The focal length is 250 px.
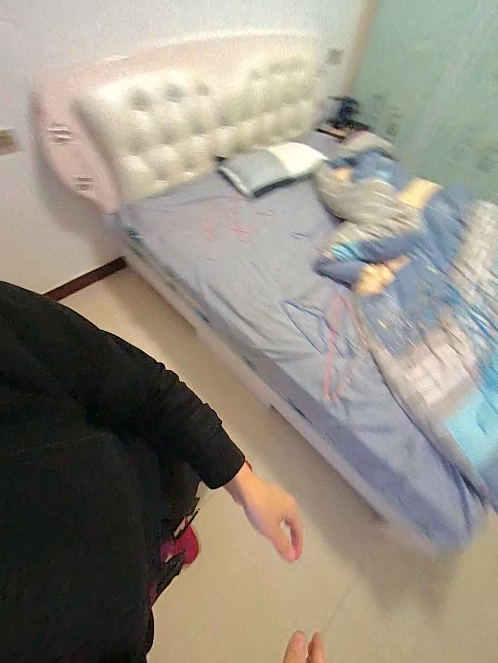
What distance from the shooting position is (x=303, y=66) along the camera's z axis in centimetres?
156.0

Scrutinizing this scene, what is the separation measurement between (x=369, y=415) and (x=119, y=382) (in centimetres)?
78.4

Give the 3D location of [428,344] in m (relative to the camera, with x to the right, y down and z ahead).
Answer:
(0.648, 0.047, 0.903)

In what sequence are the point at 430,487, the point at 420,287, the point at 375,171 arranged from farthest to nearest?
the point at 375,171, the point at 420,287, the point at 430,487

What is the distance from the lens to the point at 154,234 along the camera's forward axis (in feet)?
4.251

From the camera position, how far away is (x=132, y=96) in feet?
3.523

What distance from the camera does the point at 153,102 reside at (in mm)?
1169

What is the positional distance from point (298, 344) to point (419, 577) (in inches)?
38.98

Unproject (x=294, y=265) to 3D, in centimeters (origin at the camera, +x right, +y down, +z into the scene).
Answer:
(22.5, -32.8, 123.8)

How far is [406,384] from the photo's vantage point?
83.7 cm

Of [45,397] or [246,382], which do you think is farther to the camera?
[246,382]

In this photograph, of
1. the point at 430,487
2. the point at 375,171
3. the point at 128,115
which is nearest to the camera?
the point at 430,487

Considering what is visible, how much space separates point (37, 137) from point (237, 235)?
901 millimetres

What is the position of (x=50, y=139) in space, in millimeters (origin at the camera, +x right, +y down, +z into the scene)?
(-824, -796, 1039)

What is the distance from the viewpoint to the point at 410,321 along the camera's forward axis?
959mm

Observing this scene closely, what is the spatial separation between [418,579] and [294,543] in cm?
105.4

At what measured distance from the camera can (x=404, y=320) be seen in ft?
3.159

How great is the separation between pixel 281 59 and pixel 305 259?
1.226 m

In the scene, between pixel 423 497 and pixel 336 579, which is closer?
pixel 423 497

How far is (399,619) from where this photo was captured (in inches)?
34.69

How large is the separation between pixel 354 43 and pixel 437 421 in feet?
7.575

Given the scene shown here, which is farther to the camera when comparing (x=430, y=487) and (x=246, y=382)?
(x=246, y=382)

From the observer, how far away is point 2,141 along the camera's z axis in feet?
3.331
